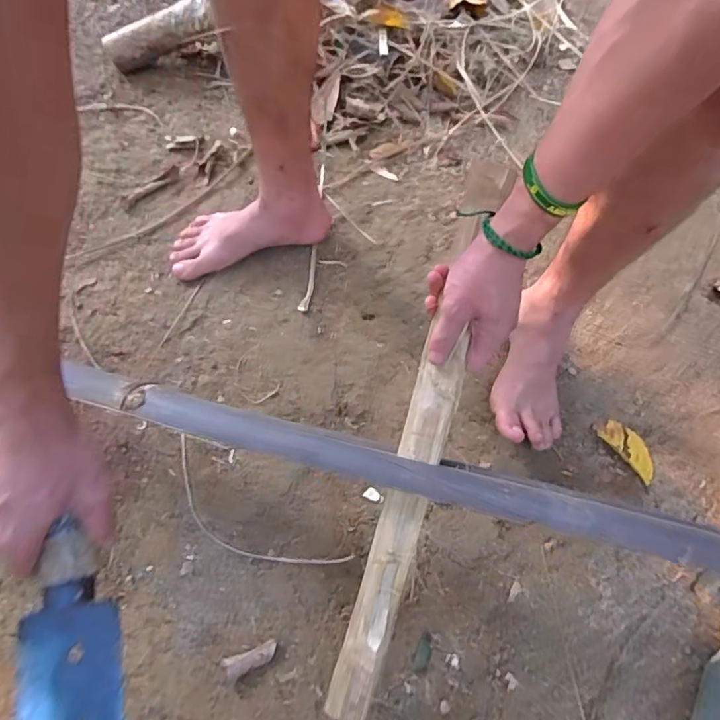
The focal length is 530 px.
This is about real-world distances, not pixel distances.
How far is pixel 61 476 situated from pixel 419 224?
0.630 metres

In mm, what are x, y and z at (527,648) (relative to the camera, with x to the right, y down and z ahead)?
(180, 311, 575)

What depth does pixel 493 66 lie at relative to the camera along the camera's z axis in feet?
3.121

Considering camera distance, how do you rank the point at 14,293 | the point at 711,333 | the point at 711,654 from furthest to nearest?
the point at 711,333
the point at 711,654
the point at 14,293

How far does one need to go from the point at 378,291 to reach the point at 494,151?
13.56 inches

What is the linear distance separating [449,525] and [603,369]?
12.07 inches

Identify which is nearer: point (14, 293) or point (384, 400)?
point (14, 293)

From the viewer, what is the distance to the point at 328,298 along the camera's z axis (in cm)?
78.7

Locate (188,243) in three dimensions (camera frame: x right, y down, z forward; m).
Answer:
(-0.259, -0.177, 0.805)

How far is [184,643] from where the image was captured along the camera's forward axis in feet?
1.933

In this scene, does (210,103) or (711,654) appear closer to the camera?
(711,654)

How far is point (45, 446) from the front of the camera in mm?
343

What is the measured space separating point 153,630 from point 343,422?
1.056 feet

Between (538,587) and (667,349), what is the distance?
0.385 m

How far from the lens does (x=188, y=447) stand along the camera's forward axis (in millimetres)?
688

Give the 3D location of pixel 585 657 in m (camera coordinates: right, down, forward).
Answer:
(0.243, 0.320, 0.573)

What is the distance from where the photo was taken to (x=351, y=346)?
74.2 centimetres

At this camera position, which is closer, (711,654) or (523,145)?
(711,654)

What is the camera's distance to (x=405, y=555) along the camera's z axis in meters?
0.504

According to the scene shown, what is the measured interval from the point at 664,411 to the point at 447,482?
0.388 m

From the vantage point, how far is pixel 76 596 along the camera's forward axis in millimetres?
394

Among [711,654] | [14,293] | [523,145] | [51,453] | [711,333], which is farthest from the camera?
[523,145]

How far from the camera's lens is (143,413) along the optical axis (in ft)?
1.852
